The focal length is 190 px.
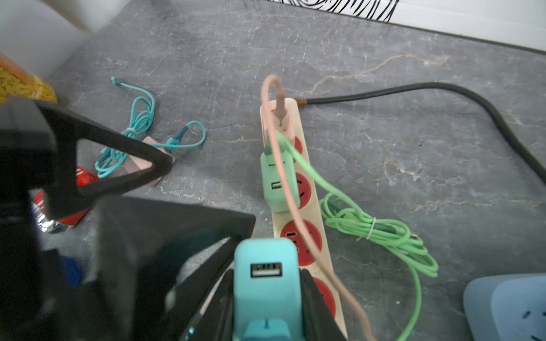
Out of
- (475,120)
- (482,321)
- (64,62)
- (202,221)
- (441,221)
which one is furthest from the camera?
(64,62)

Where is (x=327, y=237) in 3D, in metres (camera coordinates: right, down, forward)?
(0.056, 0.064, 0.200)

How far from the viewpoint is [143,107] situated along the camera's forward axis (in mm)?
295

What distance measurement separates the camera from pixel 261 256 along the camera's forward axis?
0.253 ft

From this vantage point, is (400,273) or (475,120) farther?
(475,120)

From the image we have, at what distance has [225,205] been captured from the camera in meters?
0.224

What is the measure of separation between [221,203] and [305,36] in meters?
0.284

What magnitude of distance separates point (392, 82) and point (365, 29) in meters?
0.109

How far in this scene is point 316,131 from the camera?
0.249 m

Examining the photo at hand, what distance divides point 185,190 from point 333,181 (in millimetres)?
178

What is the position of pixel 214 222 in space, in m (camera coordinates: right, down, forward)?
(-0.022, 0.018, 0.071)

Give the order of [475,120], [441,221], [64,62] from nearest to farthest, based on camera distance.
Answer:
[441,221] < [475,120] < [64,62]

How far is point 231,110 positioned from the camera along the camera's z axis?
0.276 meters

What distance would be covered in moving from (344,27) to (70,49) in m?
0.556

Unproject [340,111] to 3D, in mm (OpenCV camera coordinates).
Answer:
(88, -73, 258)

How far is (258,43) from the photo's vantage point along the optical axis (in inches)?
12.73

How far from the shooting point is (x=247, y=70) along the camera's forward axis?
0.991ft

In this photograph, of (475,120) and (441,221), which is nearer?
(441,221)

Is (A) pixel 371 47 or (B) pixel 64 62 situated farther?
(B) pixel 64 62

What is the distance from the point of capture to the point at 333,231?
0.663ft

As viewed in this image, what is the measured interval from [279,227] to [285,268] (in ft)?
0.342

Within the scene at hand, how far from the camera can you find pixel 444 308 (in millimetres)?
171

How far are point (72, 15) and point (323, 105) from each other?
0.552m
